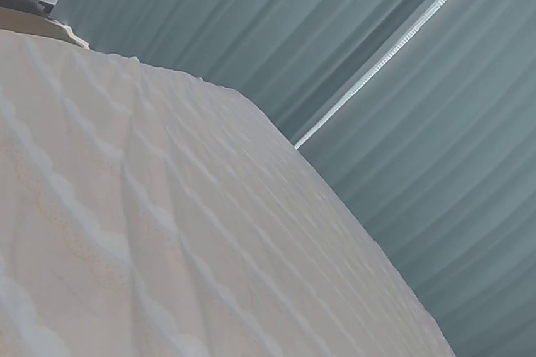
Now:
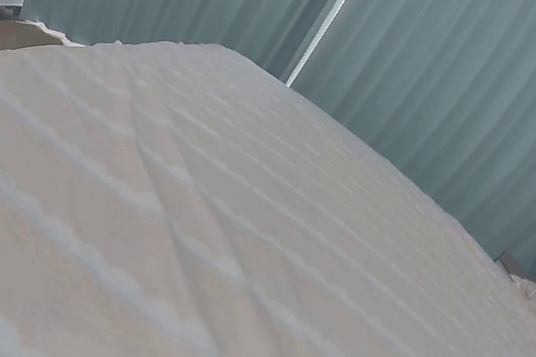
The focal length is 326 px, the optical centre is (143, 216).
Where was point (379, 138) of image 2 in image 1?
[373, 221]
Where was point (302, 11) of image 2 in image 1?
[326, 79]
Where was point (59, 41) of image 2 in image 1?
[77, 45]
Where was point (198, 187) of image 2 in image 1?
[181, 239]
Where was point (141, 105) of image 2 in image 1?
[140, 128]
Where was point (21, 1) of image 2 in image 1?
[55, 0]
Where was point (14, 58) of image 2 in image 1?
[13, 41]
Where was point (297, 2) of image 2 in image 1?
[323, 69]
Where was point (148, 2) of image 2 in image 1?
[177, 33]
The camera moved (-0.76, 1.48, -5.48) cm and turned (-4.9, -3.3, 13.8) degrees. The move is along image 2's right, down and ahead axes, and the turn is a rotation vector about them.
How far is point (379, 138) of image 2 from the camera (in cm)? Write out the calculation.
Same point in image 1: (373, 221)
Lens distortion: too large to triangulate
Depth ≈ 118.4 cm
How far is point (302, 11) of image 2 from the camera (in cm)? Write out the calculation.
Same point in image 1: (326, 79)
Lens distortion: too large to triangulate
Depth ≈ 111.9 cm
